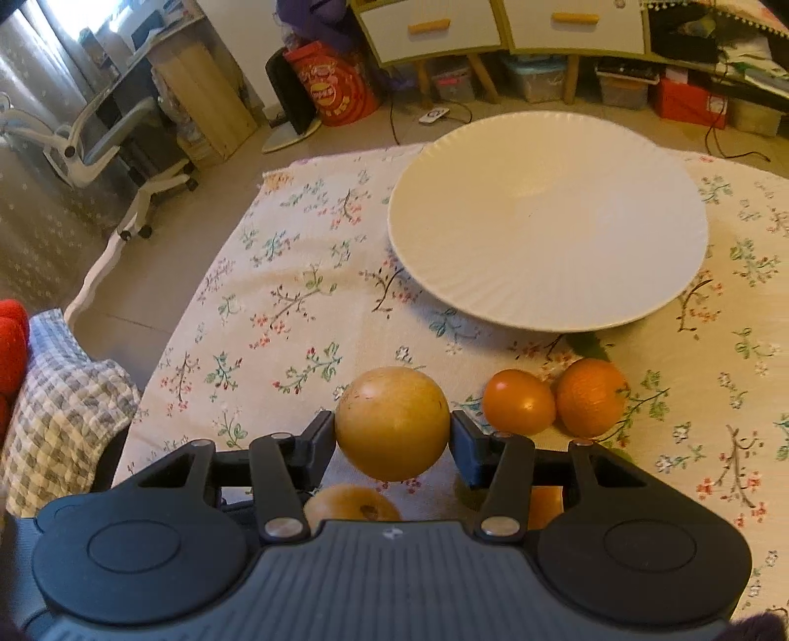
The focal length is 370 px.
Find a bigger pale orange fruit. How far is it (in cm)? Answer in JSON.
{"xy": [393, 412], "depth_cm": 12.1}
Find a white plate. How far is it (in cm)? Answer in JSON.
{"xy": [549, 221], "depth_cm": 23.0}
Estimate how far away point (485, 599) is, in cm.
4.0
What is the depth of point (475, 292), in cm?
18.8
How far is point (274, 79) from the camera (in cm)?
95.9
